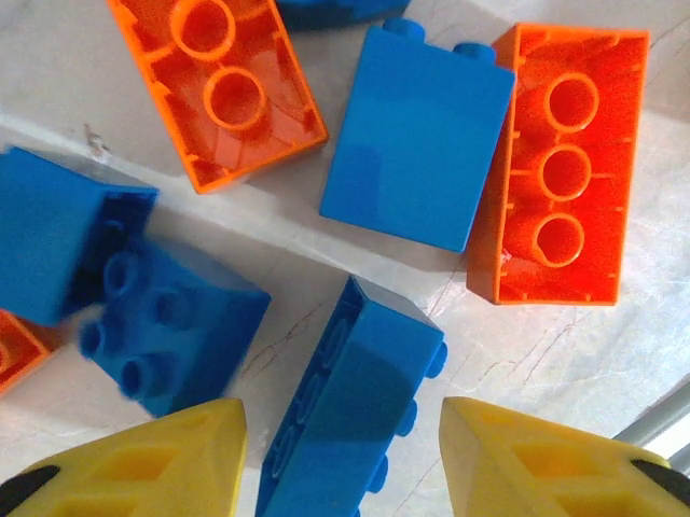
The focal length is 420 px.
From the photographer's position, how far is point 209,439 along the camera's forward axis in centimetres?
7.0

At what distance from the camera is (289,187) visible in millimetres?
114

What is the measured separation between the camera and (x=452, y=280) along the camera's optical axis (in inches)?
4.77

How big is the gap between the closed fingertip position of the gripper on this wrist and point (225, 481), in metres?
0.027

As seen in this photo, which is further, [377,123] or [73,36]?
[73,36]

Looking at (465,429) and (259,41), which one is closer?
(465,429)

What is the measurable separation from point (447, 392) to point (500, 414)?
0.048 meters

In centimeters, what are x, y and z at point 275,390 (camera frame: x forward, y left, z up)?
(12.2, 1.8, -3.8)

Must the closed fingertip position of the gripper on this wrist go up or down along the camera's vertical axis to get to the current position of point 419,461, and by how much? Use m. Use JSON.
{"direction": "down", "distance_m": 0.027}

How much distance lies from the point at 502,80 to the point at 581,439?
0.220ft

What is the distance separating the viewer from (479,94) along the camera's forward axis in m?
0.083

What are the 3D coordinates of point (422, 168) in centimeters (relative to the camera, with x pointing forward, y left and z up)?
(8.5, -1.7, 1.8)

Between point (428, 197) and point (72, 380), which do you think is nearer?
point (428, 197)

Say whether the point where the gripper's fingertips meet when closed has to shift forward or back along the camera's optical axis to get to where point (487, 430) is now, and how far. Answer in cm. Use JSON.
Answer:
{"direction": "back", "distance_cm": 2.0}

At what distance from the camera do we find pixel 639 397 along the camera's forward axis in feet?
0.431

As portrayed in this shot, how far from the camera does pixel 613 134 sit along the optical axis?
9.9 cm

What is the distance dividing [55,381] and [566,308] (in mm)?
149

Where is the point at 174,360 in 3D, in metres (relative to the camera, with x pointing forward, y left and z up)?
(0.093, 0.036, -0.022)

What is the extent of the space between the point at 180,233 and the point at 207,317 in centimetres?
3.3

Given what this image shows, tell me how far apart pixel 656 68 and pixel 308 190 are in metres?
0.102

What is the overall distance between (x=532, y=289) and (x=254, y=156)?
0.250 ft

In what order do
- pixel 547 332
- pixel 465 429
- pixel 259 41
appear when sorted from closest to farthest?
pixel 465 429
pixel 259 41
pixel 547 332

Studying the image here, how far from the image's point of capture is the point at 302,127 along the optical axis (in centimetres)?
10.5

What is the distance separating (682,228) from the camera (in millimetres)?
124

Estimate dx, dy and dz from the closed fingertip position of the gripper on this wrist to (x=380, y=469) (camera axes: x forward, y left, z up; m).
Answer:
(0.008, -0.009, -0.015)

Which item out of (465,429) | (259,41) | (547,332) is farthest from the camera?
(547,332)

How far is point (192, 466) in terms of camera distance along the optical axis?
6.3 cm
